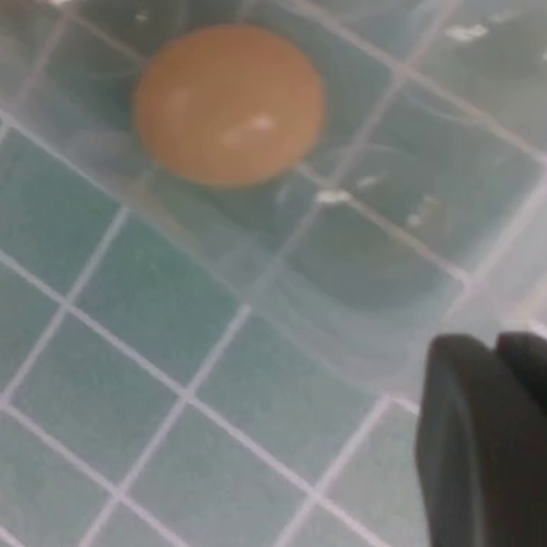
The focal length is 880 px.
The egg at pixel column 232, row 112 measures five centimetres across.
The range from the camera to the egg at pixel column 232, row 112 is twenty-three centimetres.
